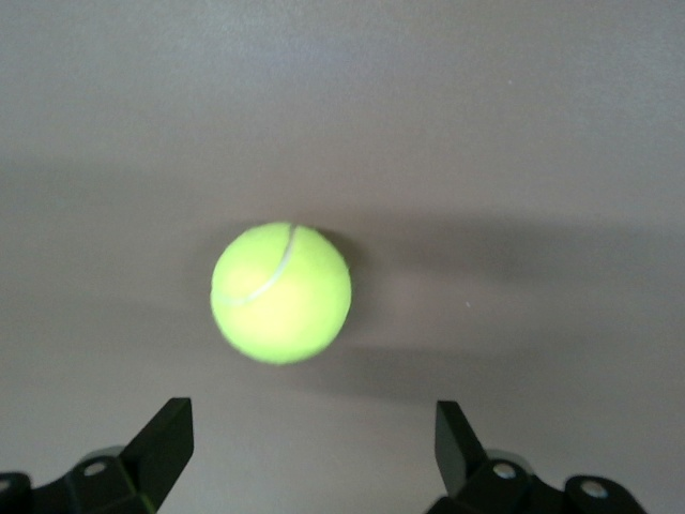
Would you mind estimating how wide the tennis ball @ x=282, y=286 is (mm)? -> around 56mm
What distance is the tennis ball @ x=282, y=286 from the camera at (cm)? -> around 14.9cm
